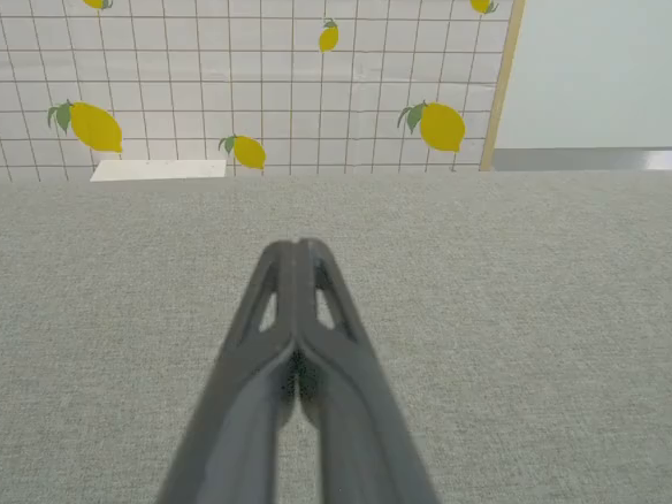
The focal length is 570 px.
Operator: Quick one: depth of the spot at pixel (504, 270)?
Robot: Approx. 36.9 cm.
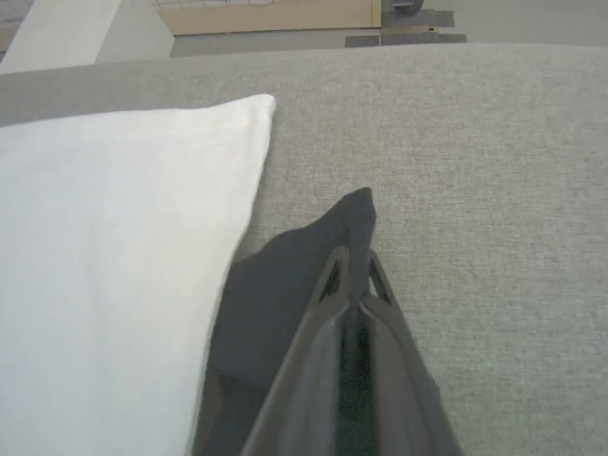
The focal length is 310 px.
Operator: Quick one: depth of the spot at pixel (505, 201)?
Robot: Approx. 13.3 cm.
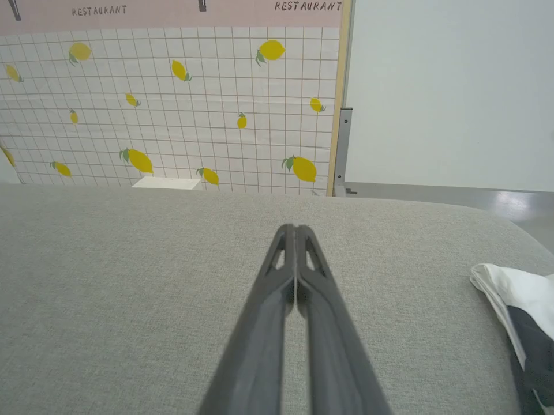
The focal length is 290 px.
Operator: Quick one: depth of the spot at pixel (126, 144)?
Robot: Approx. 102.4 cm.
